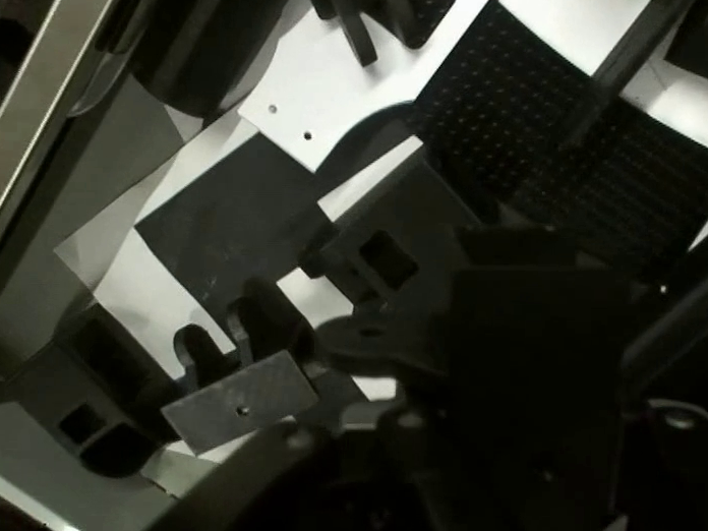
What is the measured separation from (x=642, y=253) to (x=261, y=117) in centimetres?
17.6

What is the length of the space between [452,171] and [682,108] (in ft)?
0.319

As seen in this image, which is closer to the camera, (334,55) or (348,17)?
(348,17)

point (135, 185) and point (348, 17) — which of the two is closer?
point (348, 17)

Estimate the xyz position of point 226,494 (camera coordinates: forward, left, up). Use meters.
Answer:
(0.105, 0.018, -0.032)

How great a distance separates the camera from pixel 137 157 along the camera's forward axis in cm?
35.6

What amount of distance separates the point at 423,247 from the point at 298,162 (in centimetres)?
7.9

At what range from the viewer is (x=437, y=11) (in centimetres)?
30.5

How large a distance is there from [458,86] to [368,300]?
9.8 cm

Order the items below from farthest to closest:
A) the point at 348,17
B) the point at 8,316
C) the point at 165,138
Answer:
the point at 8,316 > the point at 165,138 > the point at 348,17

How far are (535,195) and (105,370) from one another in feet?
0.720

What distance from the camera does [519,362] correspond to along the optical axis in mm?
134

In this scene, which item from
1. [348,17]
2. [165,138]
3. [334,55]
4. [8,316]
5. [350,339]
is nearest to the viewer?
[350,339]

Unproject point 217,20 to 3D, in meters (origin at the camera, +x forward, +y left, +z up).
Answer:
(0.290, 0.052, 0.094)

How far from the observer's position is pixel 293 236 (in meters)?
0.356

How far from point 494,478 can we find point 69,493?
0.318 metres

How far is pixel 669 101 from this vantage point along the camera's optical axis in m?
0.305

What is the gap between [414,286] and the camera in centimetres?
30.6

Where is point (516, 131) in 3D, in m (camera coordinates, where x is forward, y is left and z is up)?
(0.320, -0.070, 0.057)

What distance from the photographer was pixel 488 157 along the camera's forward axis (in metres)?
0.326

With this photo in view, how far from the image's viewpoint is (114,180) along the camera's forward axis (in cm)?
36.2

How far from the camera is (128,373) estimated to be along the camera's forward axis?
1.230ft

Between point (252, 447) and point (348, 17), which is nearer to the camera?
point (252, 447)
